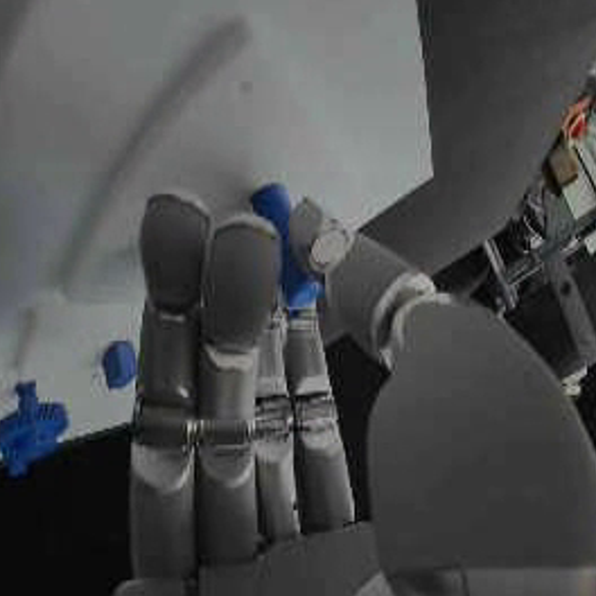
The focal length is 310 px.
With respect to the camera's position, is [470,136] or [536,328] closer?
[470,136]

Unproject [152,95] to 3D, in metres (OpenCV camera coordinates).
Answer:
(-0.042, -0.046, 0.076)

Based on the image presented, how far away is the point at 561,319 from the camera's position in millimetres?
800

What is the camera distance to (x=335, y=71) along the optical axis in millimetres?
98

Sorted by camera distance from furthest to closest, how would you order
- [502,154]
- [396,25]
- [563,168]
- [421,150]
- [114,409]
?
[563,168] → [114,409] → [502,154] → [421,150] → [396,25]

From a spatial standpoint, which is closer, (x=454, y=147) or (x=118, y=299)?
(x=118, y=299)

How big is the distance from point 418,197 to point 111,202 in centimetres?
21.2

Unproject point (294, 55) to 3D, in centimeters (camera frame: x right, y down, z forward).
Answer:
(-0.3, -6.2, 8.7)

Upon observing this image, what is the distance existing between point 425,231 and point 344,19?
0.840 ft

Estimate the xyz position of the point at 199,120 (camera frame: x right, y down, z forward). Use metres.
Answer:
(-0.031, -0.044, 0.089)

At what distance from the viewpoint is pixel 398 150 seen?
0.16m

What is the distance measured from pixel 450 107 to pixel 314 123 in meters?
0.09

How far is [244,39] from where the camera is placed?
3.00 inches

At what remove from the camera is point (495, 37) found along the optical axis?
107mm

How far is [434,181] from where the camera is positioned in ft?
0.71

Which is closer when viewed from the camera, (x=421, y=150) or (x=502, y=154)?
(x=421, y=150)

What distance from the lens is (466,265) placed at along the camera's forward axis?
3.797 feet

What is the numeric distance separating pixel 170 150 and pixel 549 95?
0.25m

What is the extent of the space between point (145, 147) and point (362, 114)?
86 mm

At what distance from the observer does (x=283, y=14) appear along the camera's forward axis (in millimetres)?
75

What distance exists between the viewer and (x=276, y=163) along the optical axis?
0.405 ft

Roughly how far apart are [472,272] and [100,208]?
134.9 centimetres

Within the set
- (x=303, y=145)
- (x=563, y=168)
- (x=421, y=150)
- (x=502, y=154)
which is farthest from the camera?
(x=563, y=168)
